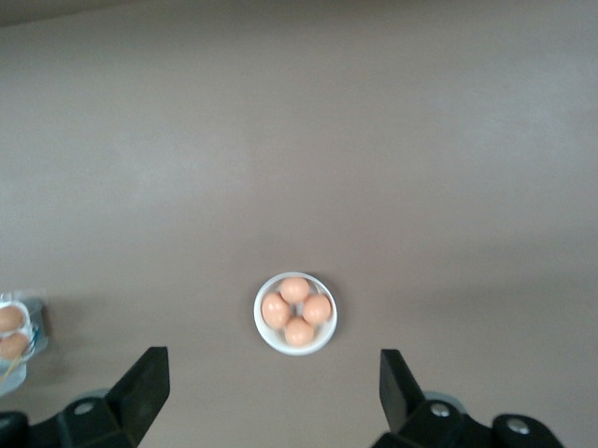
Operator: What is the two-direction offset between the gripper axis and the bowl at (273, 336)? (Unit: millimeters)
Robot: Left 27 mm / down 145 mm.
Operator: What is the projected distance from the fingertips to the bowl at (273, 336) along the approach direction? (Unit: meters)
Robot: 0.351 m.
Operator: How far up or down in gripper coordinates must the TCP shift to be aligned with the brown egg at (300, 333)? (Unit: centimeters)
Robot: Down 13.3 cm.
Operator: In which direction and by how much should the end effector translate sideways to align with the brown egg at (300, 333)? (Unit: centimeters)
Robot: Right 1.3 cm.
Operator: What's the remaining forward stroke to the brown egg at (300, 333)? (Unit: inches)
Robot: 13.1 in.
